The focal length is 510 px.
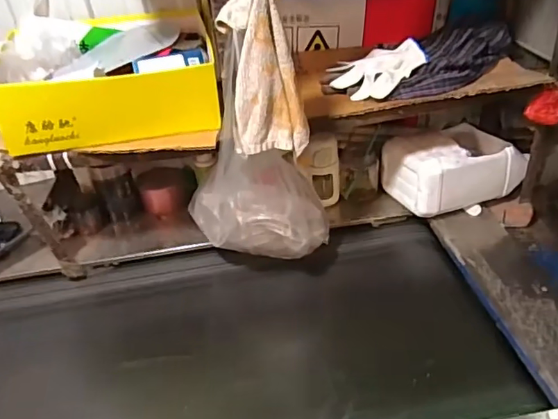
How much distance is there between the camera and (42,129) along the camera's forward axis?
2.634 ft

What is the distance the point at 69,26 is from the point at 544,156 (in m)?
0.944

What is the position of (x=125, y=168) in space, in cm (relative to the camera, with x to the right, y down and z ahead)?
(-32.1, -9.0, 110.4)

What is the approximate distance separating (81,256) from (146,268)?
123 mm

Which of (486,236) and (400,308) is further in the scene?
(486,236)

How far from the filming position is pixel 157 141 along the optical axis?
832 millimetres

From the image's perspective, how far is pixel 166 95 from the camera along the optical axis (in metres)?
0.826

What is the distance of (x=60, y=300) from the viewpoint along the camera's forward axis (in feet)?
3.221

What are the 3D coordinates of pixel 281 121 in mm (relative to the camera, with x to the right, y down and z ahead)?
(5, -130, 746)

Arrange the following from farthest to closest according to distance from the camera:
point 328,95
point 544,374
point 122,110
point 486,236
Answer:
point 486,236 → point 328,95 → point 122,110 → point 544,374

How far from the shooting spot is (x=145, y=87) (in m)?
0.814

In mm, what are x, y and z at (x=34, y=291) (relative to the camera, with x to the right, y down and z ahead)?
(-463, 154, 1013)

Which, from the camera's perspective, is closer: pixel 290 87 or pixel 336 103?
pixel 290 87

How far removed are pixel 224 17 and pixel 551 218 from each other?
0.863 meters

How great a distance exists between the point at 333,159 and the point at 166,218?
382 millimetres

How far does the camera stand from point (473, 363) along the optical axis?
77.2 centimetres

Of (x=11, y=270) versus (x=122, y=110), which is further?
(x=11, y=270)

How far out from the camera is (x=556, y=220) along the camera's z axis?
44.17 inches

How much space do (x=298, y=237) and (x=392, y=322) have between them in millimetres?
212

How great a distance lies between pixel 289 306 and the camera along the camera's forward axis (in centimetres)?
90.6

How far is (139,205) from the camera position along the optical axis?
3.752 feet

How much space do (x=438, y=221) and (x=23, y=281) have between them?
0.833 metres

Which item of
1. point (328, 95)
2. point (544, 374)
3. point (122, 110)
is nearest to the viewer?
point (544, 374)
